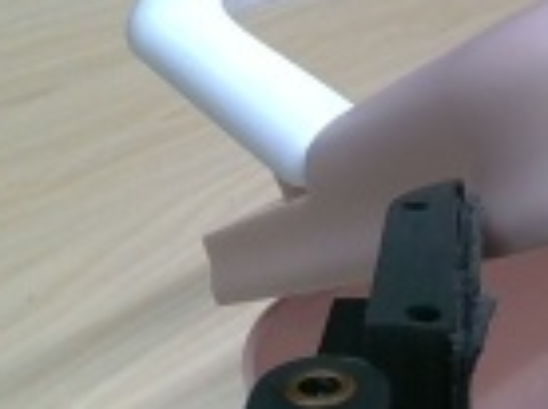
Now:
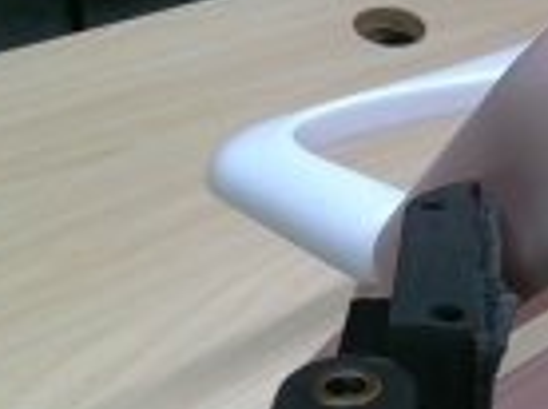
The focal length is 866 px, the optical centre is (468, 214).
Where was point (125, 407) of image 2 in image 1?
[66, 322]
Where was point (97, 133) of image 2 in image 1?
[32, 73]
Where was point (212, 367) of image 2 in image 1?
[152, 283]
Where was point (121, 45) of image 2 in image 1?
out of view
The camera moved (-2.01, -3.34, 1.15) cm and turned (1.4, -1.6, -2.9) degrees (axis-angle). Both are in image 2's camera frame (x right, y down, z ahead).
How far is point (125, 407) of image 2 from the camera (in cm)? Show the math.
Same point in image 1: (66, 322)
Lens distortion: small
Corrected for the turn = (66, 322) rotated by (-1.4, 1.6, 2.9) degrees = (88, 322)
Parallax in y = 322 - 407 = -85 px
Pixels from centre = 322 - 214 = 108 px
Depth = (focal length * move down - pixels from centre * move ahead) / parallax = (866 * (-3.34) - 108 * 1.15) / (-85) = (-2892.44 - 124.2) / (-85) = -3016.64 / (-85) = 35.5 cm
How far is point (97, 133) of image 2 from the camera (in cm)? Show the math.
Same point in image 1: (32, 73)
Lens distortion: small
Corrected for the turn = (32, 73) rotated by (-1.4, 1.6, 2.9) degrees = (71, 76)
Parallax in y = 76 - 133 = -57 px
Pixels from centre = 76 - 214 = -138 px
Depth = (focal length * move down - pixels from centre * move ahead) / parallax = (866 * (-3.34) - (-138) * 1.15) / (-57) = (-2892.44 - (-158.7)) / (-57) = -2733.74 / (-57) = 48.0 cm
